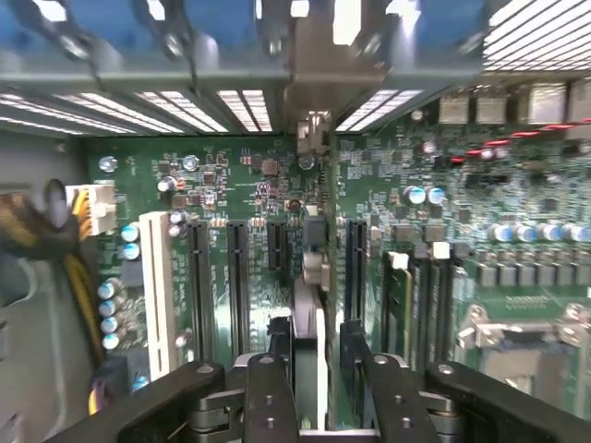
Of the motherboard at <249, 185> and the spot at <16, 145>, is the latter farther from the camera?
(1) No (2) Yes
(1) No
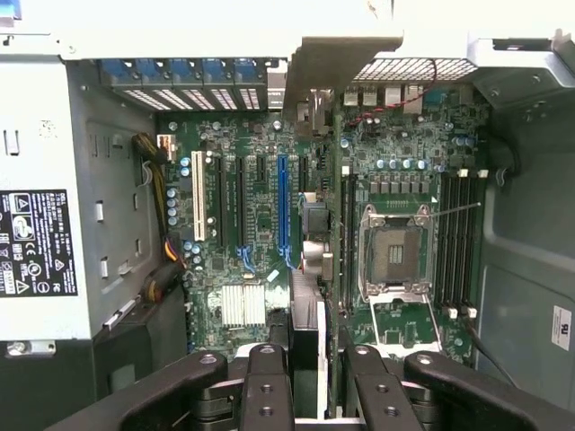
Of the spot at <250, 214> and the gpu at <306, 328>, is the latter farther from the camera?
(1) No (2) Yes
(1) No
